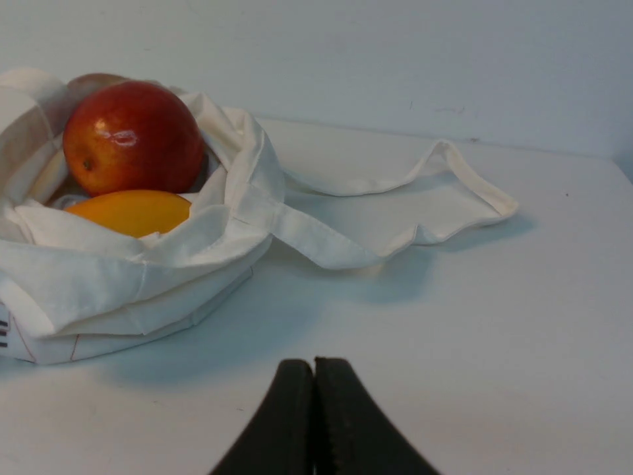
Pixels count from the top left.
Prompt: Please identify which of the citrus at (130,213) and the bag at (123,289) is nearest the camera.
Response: Of the citrus at (130,213) and the bag at (123,289), the lower depth value goes to the bag.

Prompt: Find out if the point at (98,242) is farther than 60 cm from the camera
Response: No

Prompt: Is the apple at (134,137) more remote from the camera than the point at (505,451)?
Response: Yes

